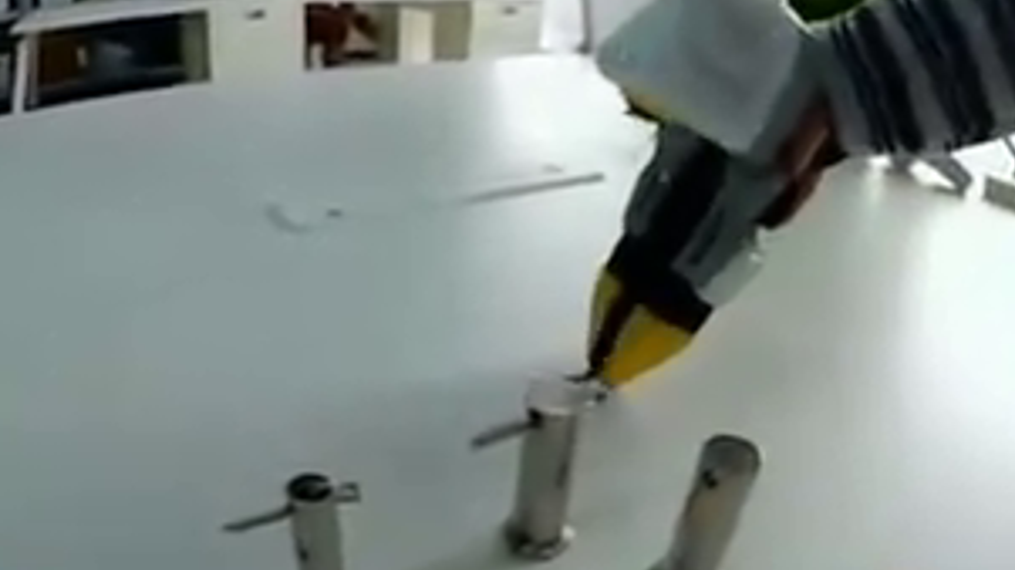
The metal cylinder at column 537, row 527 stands 0.065 meters high.
